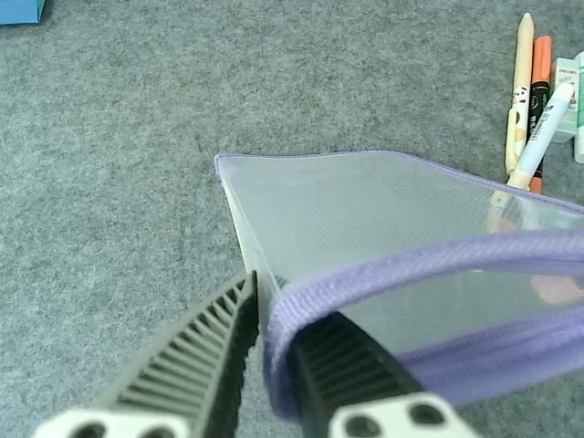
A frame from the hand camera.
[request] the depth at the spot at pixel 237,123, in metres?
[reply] The camera is separated from the spot at pixel 237,123 by 0.320 metres.
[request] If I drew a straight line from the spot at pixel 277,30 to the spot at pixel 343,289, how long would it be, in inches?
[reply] The distance from the spot at pixel 277,30 to the spot at pixel 343,289 is 11.5 inches.
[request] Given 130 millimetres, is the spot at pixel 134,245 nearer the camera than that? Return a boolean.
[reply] False
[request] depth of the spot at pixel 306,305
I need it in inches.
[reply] The range from the camera to the spot at pixel 306,305 is 4.1 inches.
